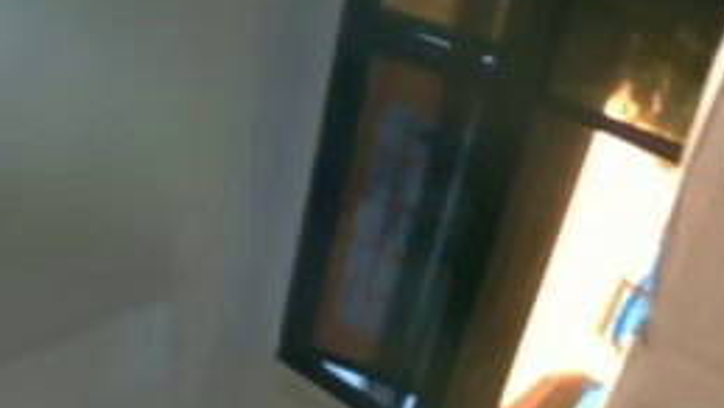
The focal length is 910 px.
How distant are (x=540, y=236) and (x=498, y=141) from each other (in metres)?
0.36

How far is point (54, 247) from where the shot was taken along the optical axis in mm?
2527

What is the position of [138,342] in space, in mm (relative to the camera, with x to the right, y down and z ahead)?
(-747, 462, 2971)

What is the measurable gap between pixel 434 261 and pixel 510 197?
1.355 ft

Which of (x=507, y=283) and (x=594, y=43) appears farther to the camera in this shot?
(x=507, y=283)

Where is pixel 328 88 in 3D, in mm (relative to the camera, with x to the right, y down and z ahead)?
(-126, -418, 3341)

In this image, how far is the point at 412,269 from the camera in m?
3.49

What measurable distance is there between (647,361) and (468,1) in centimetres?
268.6

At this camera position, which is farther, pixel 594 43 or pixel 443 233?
pixel 443 233

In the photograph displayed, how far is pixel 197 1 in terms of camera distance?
2.65 metres

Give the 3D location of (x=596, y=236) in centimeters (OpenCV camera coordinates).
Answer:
(77.0, 11.0, 305.0)

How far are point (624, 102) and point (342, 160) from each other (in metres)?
1.11

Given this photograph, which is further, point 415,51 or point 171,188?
point 415,51

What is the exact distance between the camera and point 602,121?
2938mm

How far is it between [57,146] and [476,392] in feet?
6.10

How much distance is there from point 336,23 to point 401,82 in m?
0.31

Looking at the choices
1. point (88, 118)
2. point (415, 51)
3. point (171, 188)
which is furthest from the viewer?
point (415, 51)

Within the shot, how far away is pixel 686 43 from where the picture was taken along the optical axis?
2734 millimetres

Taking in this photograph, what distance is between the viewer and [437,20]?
3163 mm

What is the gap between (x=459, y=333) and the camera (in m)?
3.44

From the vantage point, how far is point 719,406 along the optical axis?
493 millimetres

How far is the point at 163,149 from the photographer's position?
2.75 meters

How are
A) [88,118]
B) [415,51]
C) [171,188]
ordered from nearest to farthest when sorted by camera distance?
[88,118], [171,188], [415,51]
